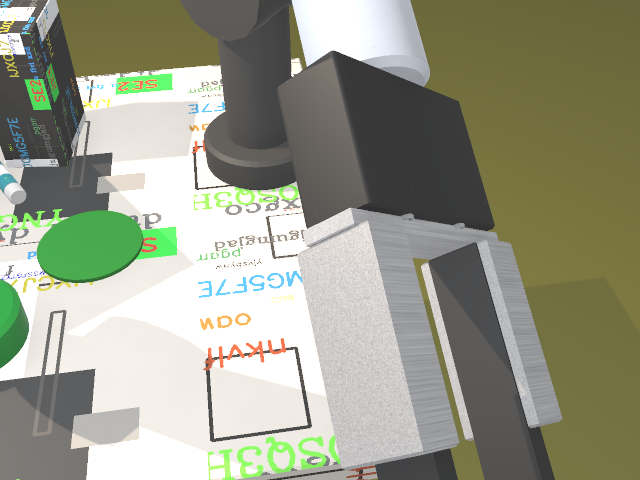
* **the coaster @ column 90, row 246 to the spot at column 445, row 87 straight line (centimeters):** 159.4
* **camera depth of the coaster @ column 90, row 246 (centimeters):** 67.7
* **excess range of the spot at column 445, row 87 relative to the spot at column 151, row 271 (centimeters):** 144.7
